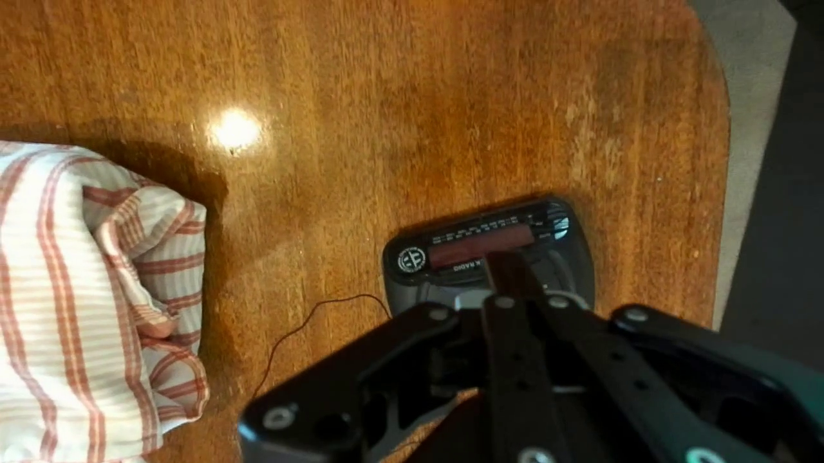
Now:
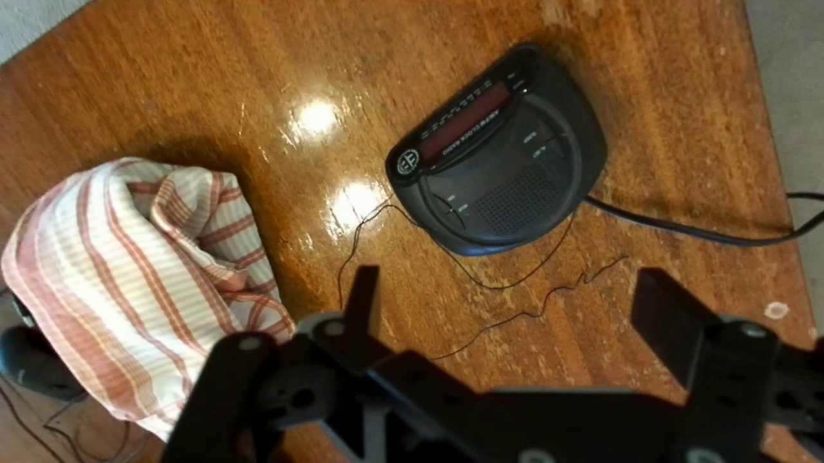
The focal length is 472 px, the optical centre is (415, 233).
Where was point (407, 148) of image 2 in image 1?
[413, 245]
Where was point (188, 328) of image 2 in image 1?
[86, 374]
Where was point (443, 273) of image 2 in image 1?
hidden
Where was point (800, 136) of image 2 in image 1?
hidden
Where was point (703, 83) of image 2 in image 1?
[675, 274]
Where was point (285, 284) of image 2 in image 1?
[209, 338]
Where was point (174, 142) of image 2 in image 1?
[141, 146]
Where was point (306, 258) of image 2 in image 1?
[245, 317]
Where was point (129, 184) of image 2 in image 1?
[85, 187]
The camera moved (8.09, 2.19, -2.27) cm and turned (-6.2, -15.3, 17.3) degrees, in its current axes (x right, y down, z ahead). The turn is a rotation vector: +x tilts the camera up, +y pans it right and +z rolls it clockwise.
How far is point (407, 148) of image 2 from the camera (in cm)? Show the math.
Match in image 1: (413, 245)
Lens distortion: small
Without the rotation = (413, 245) rotated by (6.2, 15.3, -17.3) degrees = (536, 174)
Parallax in x = 536 − 407 = 129 px
Pixels from centre = 536 − 415 = 121 px
Depth = (focal length × move right − pixels from centre × move ahead) / parallax = (472 × 8.09 − 121 × (-2.27)) / 129 = (3818.48 − (-274.67)) / 129 = 4093.15 / 129 = 31.7 cm
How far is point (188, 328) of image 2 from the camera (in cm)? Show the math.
Match in image 1: (86, 374)
Lens distortion: small
Without the rotation = (86, 374) rotated by (6.2, 15.3, -17.3) degrees = (292, 367)
Parallax in x = 292 − 188 = 104 px
Pixels from centre = 292 − 415 = -123 px
Depth = (focal length × move right − pixels from centre × move ahead) / parallax = (472 × 8.09 − (-123) × (-2.27)) / 104 = (3818.48 − 279.21) / 104 = 3539.27 / 104 = 34.0 cm
